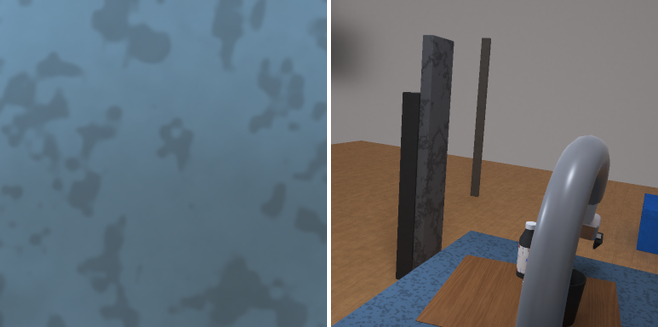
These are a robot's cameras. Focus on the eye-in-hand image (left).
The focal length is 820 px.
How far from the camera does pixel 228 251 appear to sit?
19.4cm

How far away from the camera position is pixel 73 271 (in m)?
0.193

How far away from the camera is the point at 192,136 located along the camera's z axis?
195mm

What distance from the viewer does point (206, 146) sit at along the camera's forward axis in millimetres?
195
